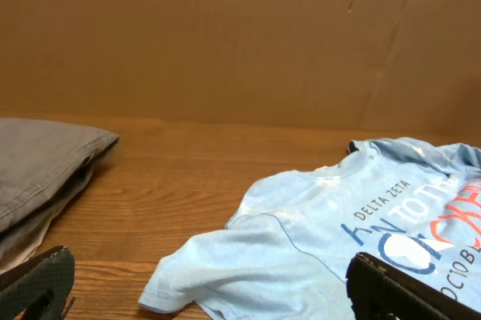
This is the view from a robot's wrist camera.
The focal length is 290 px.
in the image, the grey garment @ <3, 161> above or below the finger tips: above
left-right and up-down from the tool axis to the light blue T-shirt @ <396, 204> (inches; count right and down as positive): 10.0, 6.2
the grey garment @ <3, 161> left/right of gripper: left
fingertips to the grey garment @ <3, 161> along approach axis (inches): 8.0
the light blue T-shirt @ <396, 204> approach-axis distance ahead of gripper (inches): 10.3
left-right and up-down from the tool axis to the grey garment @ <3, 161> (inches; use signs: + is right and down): -8.9, 2.5
